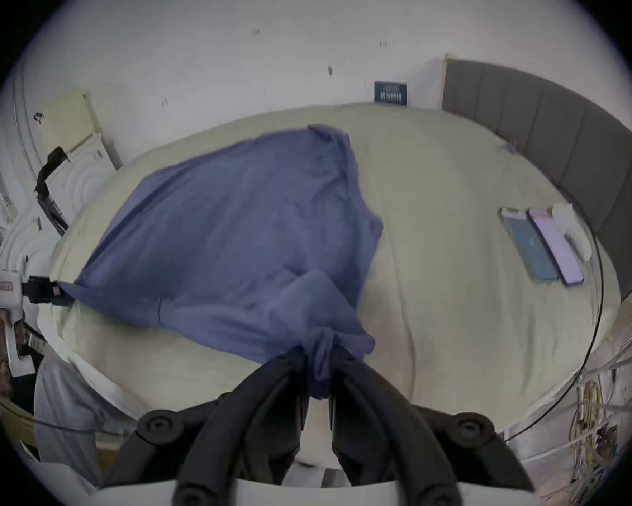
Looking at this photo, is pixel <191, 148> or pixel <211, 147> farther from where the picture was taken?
pixel <191, 148>
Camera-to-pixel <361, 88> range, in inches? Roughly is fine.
32
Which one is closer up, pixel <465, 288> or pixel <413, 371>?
pixel <413, 371>
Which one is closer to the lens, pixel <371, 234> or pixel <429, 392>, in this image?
pixel <429, 392>
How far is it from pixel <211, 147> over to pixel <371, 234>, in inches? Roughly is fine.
29
